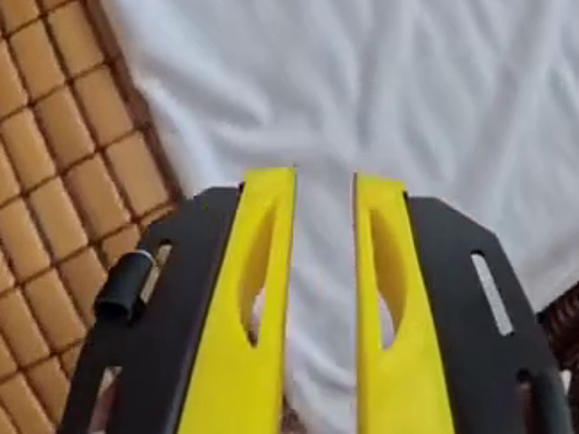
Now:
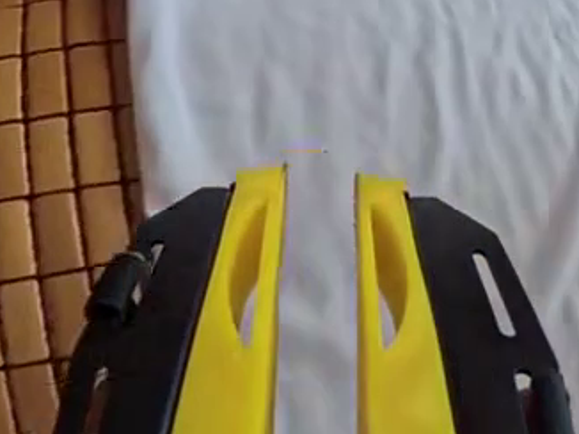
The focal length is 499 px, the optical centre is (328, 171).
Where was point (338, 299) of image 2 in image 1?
[332, 110]
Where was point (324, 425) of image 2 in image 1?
[345, 227]
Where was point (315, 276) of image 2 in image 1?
[306, 94]
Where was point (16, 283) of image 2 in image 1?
[42, 187]
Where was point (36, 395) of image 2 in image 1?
[87, 281]
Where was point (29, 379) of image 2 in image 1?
[78, 267]
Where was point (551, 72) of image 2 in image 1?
out of view
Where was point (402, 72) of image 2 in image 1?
out of view
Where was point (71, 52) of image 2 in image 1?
out of view
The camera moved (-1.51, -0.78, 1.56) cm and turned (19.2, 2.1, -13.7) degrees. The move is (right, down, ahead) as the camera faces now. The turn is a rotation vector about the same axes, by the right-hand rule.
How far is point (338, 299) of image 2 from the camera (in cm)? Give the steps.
Match in image 1: (332, 110)
Lens distortion: small
With the camera's turn undone = (332, 110) rotated by (-19.2, -2.1, 13.7) degrees = (308, 278)
Shift in x = 308 - 338 = -30 px
Pixels from centre = 308 - 328 = -20 px
Depth = (focal length · move right - pixels from centre · move ahead) / shift = (499 · (-1.51) - (-20) · 1.56) / (-30) = (-753.49 - (-31.2)) / (-30) = -722.29 / (-30) = 24.1 cm
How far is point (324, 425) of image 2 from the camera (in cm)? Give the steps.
Match in image 1: (345, 227)
Lens distortion: too large to triangulate
Depth by eye ≈ 21.7 cm
